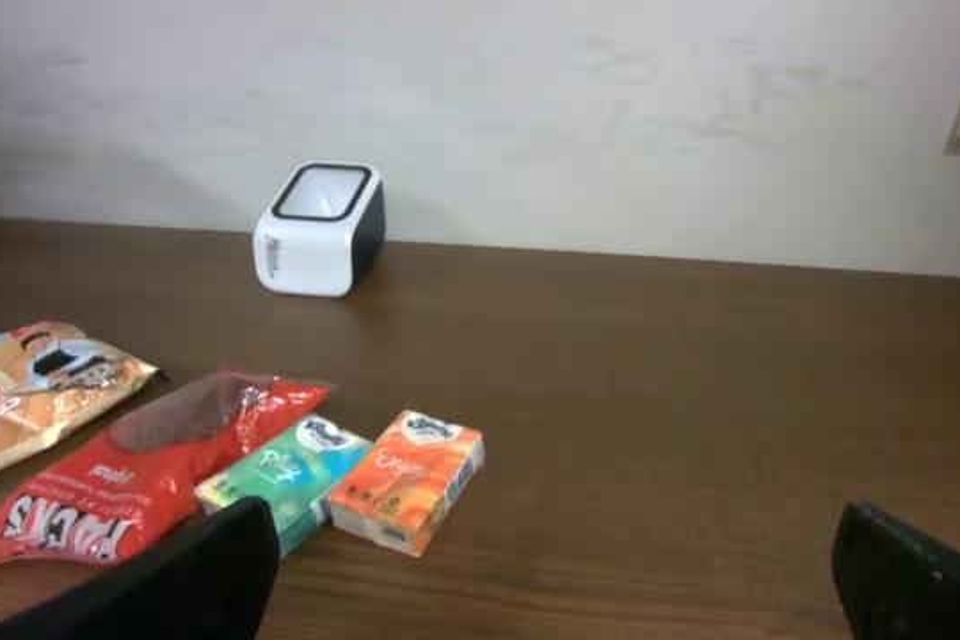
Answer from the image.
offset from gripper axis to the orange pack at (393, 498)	left 3.1 inches, then down 5.0 inches
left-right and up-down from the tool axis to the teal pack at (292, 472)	left 5.2 inches, then down 4.7 inches
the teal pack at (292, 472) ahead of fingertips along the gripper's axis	6.3 inches
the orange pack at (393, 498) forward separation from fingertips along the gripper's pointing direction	5.8 inches
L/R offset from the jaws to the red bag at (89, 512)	left 8.5 inches
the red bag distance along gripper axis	5.1 inches
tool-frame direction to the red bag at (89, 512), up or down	down
